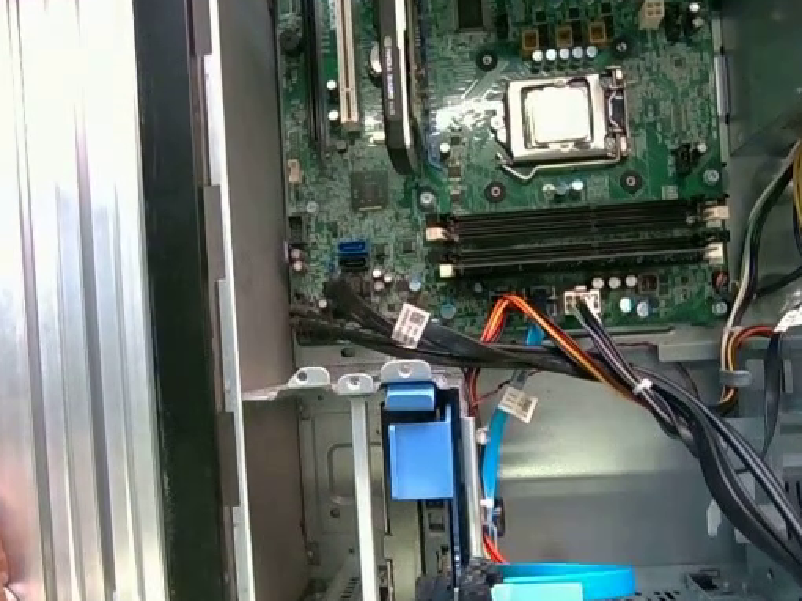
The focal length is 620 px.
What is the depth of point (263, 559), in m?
0.284
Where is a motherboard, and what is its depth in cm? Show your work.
Location: (497, 134)
Edge pixels: (285, 154), (720, 146)
Apparent span = sqrt((720 - 285)^2 + (154 - 146)^2) = 435 px
Real span ≈ 24.6 cm
Depth = focal length * real span / apparent span = 620 * 24.6 / 435 = 35.1 cm
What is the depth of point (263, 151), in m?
0.330
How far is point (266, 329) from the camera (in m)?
0.309
